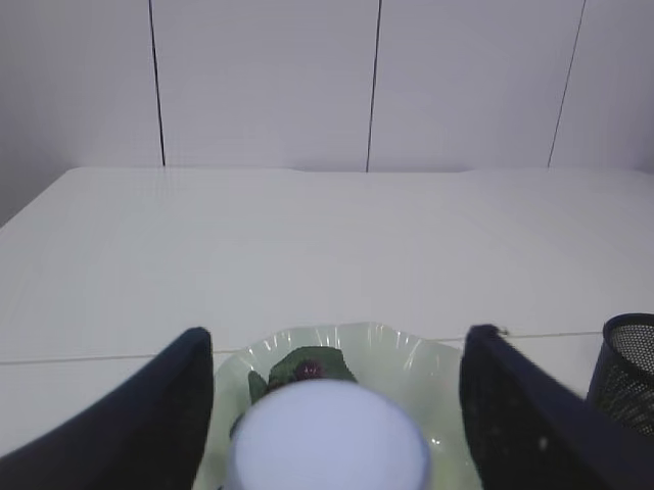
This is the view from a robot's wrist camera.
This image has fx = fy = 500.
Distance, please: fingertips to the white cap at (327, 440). 32 millimeters
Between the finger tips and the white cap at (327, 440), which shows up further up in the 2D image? the finger tips
